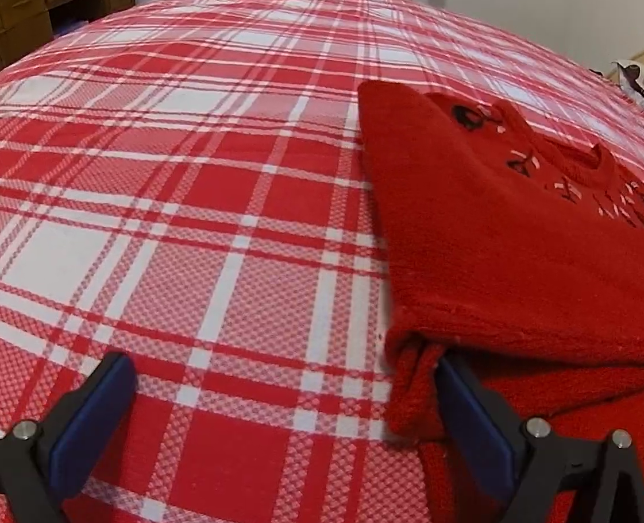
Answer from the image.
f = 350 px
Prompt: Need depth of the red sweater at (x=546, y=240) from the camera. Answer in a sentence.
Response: The red sweater at (x=546, y=240) appears at a camera distance of 14.1 centimetres.

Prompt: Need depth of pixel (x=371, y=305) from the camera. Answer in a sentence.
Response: Pixel (x=371, y=305) appears at a camera distance of 13.4 centimetres.

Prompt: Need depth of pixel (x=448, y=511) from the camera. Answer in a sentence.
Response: Pixel (x=448, y=511) appears at a camera distance of 8.5 centimetres.

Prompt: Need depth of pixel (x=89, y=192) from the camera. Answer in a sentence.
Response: Pixel (x=89, y=192) appears at a camera distance of 15.0 centimetres.

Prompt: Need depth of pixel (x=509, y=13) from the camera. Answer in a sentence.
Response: Pixel (x=509, y=13) appears at a camera distance of 142.1 centimetres.

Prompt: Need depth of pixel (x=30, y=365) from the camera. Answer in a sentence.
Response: Pixel (x=30, y=365) appears at a camera distance of 9.0 centimetres.

